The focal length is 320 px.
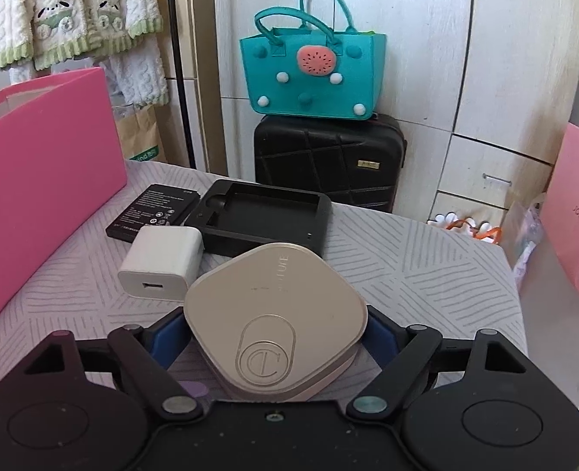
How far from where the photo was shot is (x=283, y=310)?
12.3 cm

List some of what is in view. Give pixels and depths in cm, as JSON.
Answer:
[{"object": "black suitcase", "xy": [326, 164], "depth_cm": 73.5}, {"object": "beige compact case", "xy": [273, 315], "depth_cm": 12.1}, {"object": "pink box wall", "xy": [19, 198], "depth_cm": 15.7}, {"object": "black charging cradle", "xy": [265, 216], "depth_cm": 21.9}, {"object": "white charger cube", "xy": [161, 264], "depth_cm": 16.6}, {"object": "flat black battery", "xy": [153, 208], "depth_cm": 22.9}]

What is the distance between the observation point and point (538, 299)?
664 millimetres

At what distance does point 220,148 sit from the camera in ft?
4.07

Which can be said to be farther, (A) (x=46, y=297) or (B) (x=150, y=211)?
(B) (x=150, y=211)

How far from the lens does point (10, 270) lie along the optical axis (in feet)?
0.51

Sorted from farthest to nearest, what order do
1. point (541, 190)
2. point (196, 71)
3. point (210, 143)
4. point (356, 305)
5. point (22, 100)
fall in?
point (210, 143)
point (196, 71)
point (541, 190)
point (22, 100)
point (356, 305)

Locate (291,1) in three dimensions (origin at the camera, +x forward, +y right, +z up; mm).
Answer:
(703, 14, 630)

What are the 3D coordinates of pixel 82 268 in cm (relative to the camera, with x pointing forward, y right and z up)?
(18.7, -14.1, -2.2)

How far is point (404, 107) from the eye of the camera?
798mm

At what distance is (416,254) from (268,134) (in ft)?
1.96

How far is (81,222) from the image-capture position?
0.727 feet

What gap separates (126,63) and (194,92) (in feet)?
0.98

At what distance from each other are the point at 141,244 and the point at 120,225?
1.99 inches

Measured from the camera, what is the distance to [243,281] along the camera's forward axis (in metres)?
0.13

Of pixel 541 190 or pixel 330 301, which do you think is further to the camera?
pixel 541 190

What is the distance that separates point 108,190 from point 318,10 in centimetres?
75.9

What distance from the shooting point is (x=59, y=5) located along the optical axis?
564mm
